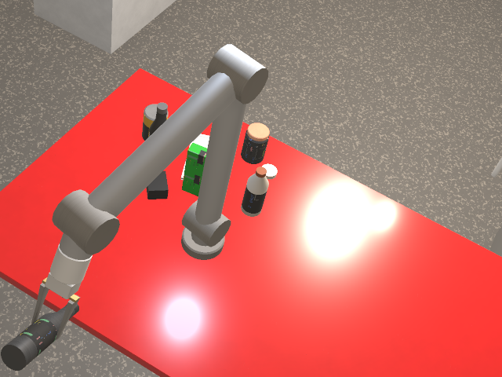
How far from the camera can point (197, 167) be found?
2.06 m

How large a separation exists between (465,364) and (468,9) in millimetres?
2937

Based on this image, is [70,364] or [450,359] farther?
[70,364]

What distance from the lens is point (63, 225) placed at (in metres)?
1.44

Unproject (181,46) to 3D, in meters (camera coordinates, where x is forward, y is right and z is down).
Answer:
(3.657, -0.351, -0.716)

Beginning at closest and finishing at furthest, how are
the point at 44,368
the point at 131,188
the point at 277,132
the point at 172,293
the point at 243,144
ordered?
the point at 131,188 < the point at 172,293 < the point at 243,144 < the point at 44,368 < the point at 277,132

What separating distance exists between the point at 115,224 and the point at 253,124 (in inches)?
33.36

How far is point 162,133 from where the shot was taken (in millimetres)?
1491

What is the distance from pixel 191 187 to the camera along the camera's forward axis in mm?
2128

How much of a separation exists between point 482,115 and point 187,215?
89.54 inches

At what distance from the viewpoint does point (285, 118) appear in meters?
3.44

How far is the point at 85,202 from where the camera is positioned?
144.0 centimetres

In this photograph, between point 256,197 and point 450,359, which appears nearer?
point 450,359

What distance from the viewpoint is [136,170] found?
1.47 meters

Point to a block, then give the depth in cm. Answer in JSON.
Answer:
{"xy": [158, 188], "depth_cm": 209.1}

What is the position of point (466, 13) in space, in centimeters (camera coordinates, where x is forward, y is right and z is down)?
(429.5, 127.8, -103.6)

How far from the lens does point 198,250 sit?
198.0cm

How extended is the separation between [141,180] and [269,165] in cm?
83.9
